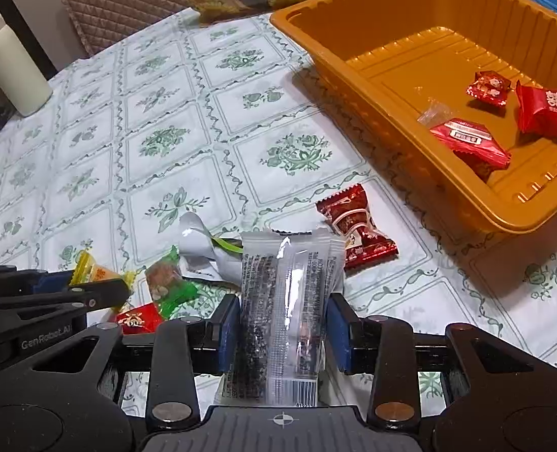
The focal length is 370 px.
- Could you figure out which of the surface at (202, 181) and the surface at (90, 36) is farther away?
= surface at (90, 36)
- Could you figure out which of the surface at (461, 43) and the surface at (206, 316) is farther away?
= surface at (461, 43)
- Could you figure out which of the surface at (214, 1) and the surface at (232, 112) is farther away?
= surface at (214, 1)
- Estimate the distance from the camera to the surface at (259, 46). I need it in meters. Leave out the unit.
= 0.397
- What is the direct line distance between the surface at (214, 1) and the surface at (202, 181), in meters? Leave out the unit.
= 0.299
- What's the straight distance from the surface at (206, 316) over to the surface at (90, 36), in meters? Leave out the unit.
= 1.107
- how far is the surface at (461, 43) from the surface at (232, 112) in real life
I need it in meters. Leave out the unit.
= 0.239
